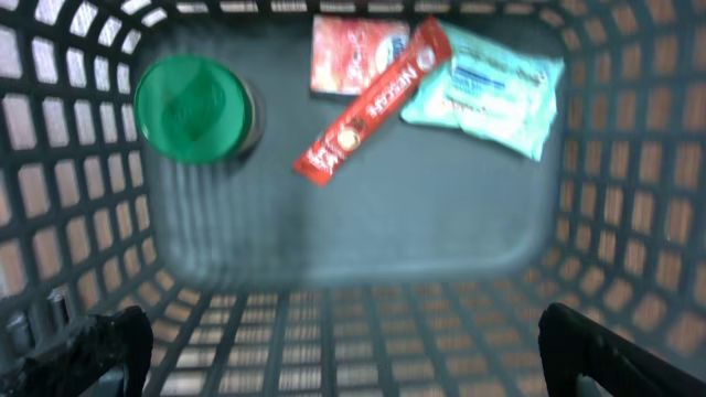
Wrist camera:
Is the pixel column number of the green-lidded jar higher than that of the image's centre column?
No.
If this photo were rotated 180 degrees, would the pale green pack end up to the left or right of the green-lidded jar?
Left.
